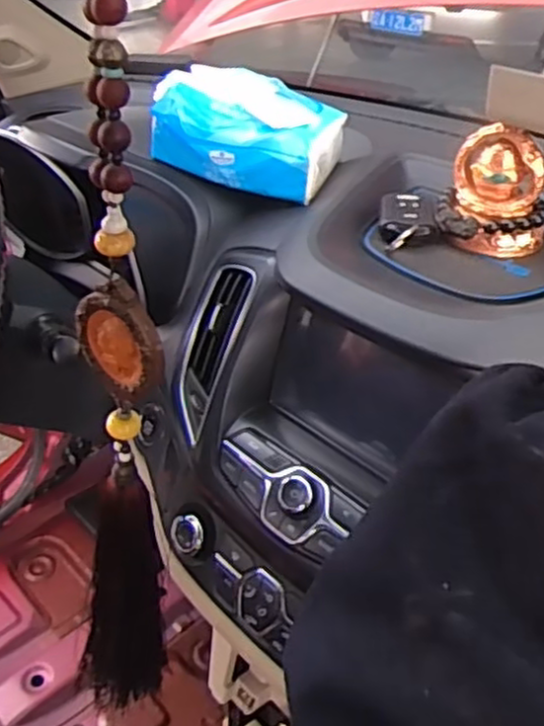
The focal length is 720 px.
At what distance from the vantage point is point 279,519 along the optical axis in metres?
0.536

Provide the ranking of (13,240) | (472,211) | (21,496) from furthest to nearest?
(21,496) → (13,240) → (472,211)

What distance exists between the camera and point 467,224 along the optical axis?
537mm

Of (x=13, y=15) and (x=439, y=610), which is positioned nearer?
(x=439, y=610)

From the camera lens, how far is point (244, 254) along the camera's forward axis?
2.030ft

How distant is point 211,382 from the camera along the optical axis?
60.5 centimetres

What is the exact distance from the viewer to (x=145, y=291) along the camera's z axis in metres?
0.615

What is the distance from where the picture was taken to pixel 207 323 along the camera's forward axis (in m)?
0.600

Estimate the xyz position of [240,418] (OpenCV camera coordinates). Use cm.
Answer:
(-2.7, 4.2, 58.1)

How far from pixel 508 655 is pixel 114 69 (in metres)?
0.225

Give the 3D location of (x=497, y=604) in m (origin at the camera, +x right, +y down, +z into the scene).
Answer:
(0.059, 0.063, 0.207)

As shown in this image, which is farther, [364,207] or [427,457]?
[364,207]

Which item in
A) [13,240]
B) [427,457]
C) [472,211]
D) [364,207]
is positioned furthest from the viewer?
[13,240]

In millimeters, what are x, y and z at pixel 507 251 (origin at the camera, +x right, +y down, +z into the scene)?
(172, -84, 543)

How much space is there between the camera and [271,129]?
593mm

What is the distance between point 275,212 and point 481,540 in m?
0.455

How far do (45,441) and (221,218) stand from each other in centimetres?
85.0

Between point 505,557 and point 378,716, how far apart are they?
2.38 inches

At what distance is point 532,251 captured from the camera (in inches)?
21.41

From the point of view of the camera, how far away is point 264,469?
1.823ft

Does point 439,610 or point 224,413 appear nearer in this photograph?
point 439,610

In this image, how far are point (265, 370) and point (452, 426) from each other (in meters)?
0.359

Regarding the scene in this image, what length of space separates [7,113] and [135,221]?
53.0cm
